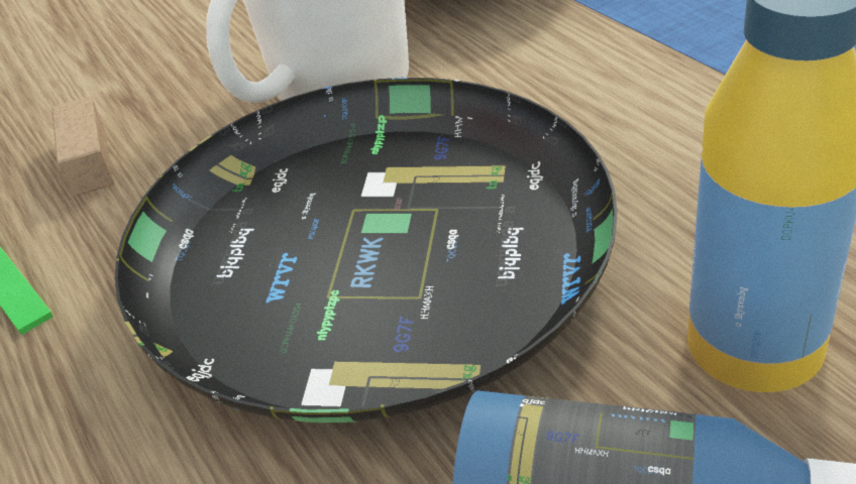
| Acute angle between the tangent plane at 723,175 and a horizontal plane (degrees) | 90 |
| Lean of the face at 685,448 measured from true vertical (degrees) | 90 |
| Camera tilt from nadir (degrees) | 49 |
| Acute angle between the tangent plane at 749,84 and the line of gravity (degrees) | 21 |
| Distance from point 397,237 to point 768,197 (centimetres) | 16.8 |
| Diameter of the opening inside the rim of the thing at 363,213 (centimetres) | 19.6 |
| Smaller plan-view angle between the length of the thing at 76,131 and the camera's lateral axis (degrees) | 71 |
